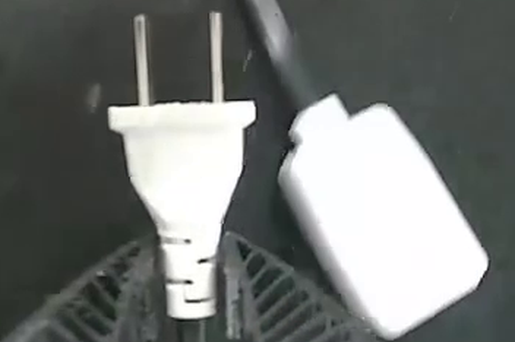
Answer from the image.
To drop the white outlet socket out of the shot soonest, which way should the camera pan, left or right?
left

If a waterline drawn on the image rose steadily from its bottom edge, which of the white outlet socket or the white two-prong plug would it reach last?
the white two-prong plug

If the white outlet socket is towed to the left on screen, is it being pulled toward the white two-prong plug?
yes

If this photo were rotated a quarter turn anticlockwise, which part would the white two-prong plug end up in, top or bottom?
bottom

